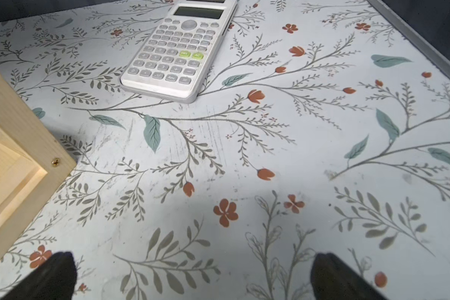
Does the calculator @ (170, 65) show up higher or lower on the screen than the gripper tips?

higher

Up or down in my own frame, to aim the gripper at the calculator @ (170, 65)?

up

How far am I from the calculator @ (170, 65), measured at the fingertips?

19.5 centimeters

